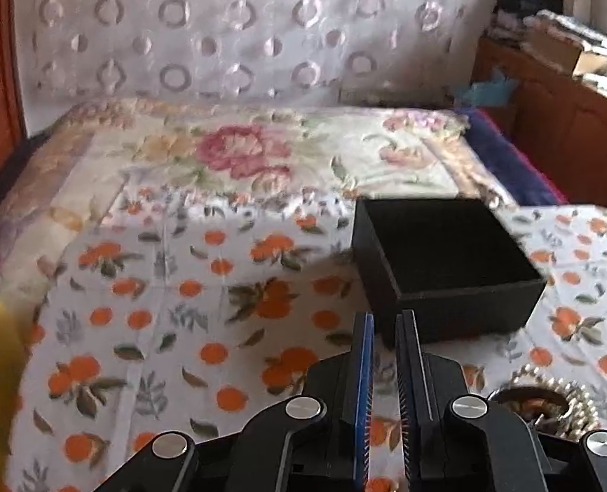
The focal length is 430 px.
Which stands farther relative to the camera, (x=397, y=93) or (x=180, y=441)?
(x=397, y=93)

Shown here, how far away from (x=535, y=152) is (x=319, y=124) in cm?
109.6

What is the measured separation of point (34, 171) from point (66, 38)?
122.2 centimetres

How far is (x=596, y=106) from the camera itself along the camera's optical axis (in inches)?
52.32

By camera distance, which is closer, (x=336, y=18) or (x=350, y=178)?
(x=350, y=178)

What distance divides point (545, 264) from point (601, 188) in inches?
52.79

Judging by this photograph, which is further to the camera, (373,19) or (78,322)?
(373,19)

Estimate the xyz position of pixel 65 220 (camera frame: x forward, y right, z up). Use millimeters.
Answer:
(763, -477, 42)

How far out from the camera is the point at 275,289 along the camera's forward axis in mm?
363

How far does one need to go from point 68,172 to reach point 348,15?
155.2 centimetres

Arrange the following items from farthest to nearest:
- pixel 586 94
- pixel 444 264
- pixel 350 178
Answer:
pixel 586 94 > pixel 350 178 > pixel 444 264

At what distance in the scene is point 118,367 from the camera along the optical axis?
0.942 ft

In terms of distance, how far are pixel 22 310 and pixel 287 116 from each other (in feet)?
3.291

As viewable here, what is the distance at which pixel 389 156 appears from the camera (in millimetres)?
1182

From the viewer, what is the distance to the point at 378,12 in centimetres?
187.0

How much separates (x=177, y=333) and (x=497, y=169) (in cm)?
113.6

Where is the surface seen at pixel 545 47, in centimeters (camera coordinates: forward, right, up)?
(158.2, 107.2, 90.6)

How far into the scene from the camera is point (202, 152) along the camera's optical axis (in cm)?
112.9

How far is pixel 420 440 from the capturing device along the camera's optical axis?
0.072 m

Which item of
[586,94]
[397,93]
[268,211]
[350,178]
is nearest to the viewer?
[268,211]

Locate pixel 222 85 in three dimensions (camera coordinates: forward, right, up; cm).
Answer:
(200.2, -42.1, 77.4)

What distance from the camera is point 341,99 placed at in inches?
84.30

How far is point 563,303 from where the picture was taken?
1.162ft
